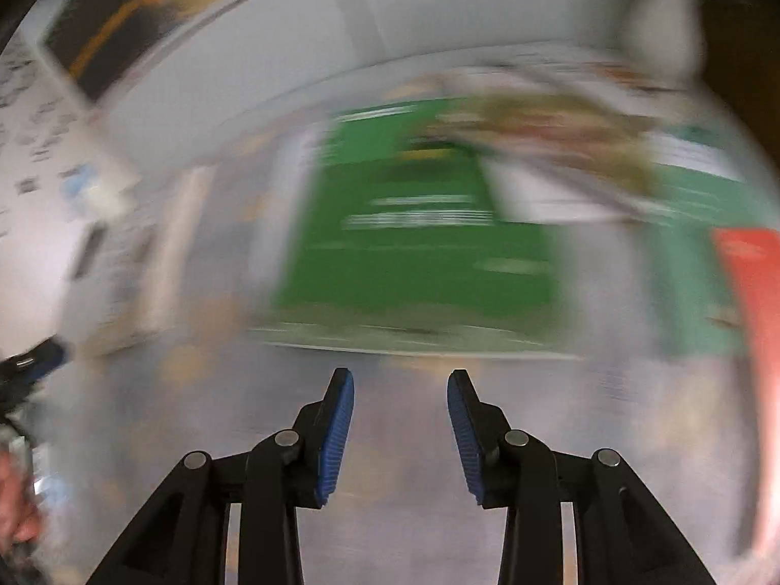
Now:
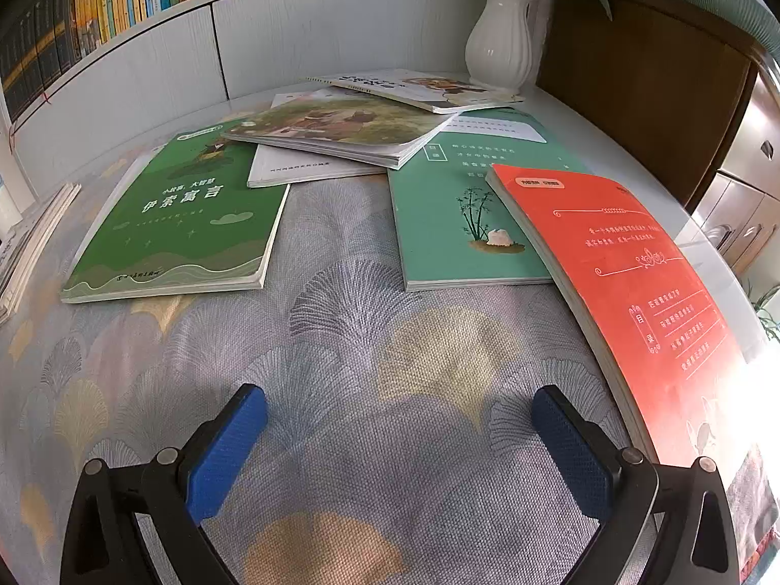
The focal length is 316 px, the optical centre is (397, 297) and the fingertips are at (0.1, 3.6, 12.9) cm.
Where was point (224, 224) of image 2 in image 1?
[503, 272]
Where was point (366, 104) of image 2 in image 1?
[574, 107]
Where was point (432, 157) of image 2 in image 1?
[671, 205]
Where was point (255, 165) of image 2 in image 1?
[505, 189]
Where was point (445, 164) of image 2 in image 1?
[682, 218]
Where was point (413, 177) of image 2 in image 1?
[665, 233]
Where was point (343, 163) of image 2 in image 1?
[598, 201]
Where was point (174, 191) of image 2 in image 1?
[387, 204]
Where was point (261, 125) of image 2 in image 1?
[473, 125]
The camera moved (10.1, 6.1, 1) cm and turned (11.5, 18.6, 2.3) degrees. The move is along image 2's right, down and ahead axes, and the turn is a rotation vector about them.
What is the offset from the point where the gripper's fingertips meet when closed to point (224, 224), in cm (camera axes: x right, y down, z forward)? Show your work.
In image 1: (503, 272)
Lens distortion: too large to triangulate
Depth ≈ 15.4 cm
Right of the camera ≈ -9.7 cm
Down from the camera ≈ -4.1 cm
From the fingertips = (right, down, depth) − fingertips = (-9.7, -4.1, 15.4) − (0.1, 3.6, 12.9) = (-9.8, -7.7, 2.5) cm
Between the fingers? no
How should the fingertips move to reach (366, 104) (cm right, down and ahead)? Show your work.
In image 1: (574, 107)
Lens distortion: too large to triangulate
Depth ≈ 24.8 cm
Right of the camera ≈ -2.9 cm
Down from the camera ≈ -17.6 cm
From the fingertips = (right, down, depth) − fingertips = (-2.9, -17.6, 24.8) − (0.1, 3.6, 12.9) = (-3.0, -21.2, 11.9) cm
Between the fingers? no
